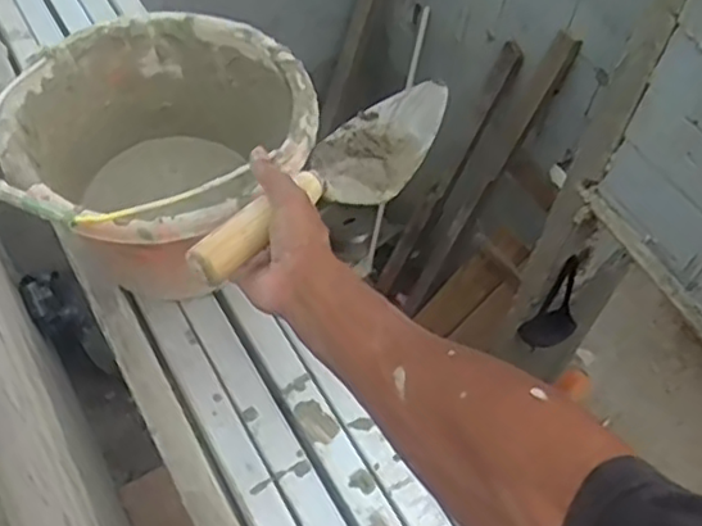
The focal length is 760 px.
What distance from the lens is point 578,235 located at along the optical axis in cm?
280.1

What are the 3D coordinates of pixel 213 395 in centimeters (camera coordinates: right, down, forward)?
(-13.7, 13.3, 75.3)

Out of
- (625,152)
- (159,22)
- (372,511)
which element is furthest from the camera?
(625,152)

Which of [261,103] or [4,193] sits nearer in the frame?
[4,193]

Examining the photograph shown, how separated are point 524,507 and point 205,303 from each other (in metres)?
0.52

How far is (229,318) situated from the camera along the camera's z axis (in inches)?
31.79

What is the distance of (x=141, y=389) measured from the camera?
0.75 m

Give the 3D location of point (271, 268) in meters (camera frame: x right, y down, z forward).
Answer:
(-0.057, 0.004, 0.536)

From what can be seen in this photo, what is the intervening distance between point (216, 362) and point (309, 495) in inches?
6.63

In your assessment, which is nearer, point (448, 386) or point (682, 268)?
point (448, 386)

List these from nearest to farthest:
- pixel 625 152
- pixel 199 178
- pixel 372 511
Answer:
pixel 372 511
pixel 199 178
pixel 625 152

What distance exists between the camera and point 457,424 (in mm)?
391

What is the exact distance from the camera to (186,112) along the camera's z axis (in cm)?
86.7

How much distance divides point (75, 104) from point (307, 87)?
244mm

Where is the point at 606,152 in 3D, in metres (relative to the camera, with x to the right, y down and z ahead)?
(0.802, -0.350, 2.448)

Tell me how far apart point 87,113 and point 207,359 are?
0.948 feet

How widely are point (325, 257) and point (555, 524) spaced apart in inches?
9.26

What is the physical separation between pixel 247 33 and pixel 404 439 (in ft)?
1.66

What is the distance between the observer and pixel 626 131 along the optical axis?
2.35 m

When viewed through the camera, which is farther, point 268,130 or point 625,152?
point 625,152

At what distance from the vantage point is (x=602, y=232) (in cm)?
282.1

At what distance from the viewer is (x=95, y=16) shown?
107.9 centimetres

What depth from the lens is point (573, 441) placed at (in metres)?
0.35
